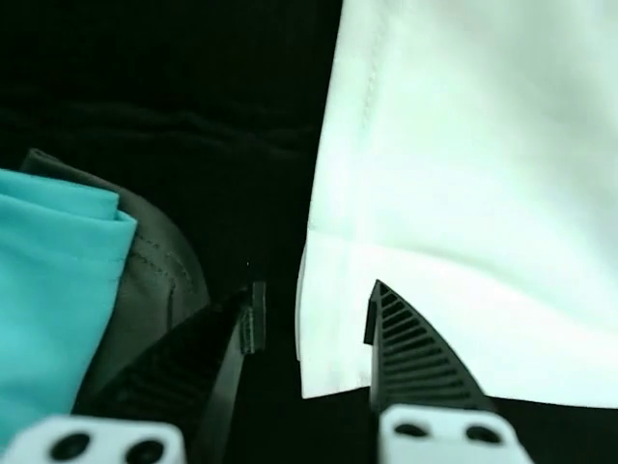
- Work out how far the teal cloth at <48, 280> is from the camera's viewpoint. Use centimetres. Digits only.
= 14.2
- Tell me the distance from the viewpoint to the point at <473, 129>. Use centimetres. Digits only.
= 15.5
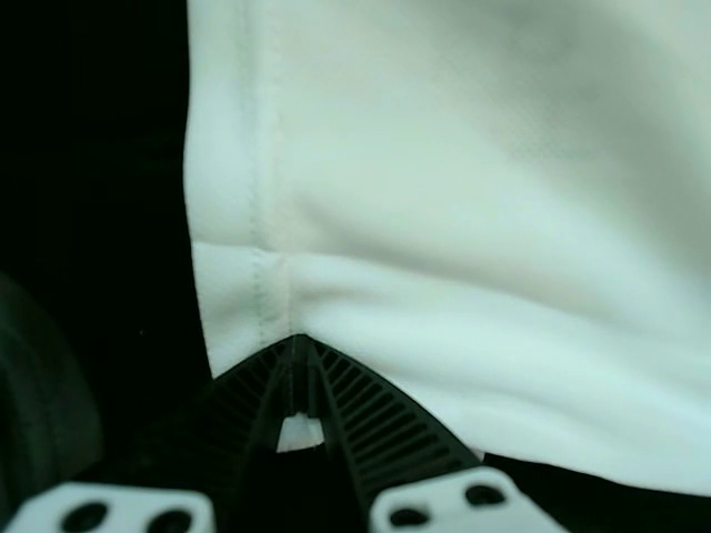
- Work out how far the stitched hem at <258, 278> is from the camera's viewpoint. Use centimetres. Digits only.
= 14.2
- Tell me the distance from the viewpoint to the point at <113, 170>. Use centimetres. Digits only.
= 14.0
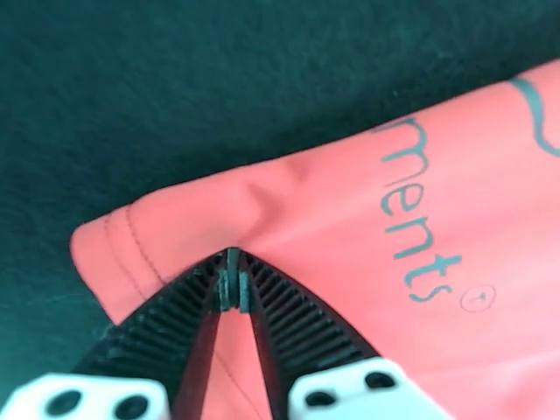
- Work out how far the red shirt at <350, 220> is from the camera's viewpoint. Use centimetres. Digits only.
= 12.2
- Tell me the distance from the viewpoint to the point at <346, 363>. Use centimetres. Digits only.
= 8.2
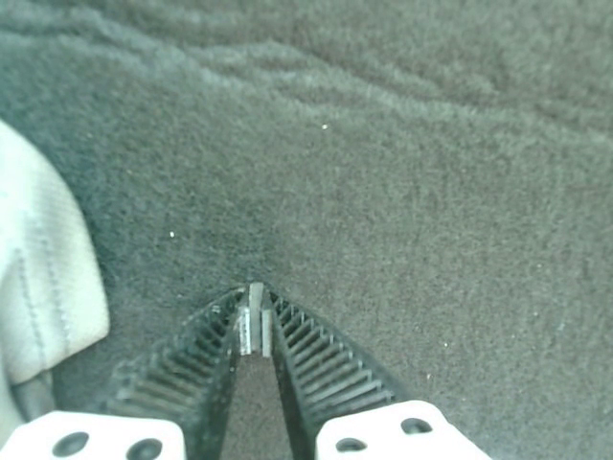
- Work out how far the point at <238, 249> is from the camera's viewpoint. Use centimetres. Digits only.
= 14.6
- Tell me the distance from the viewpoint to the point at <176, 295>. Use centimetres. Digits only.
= 14.7
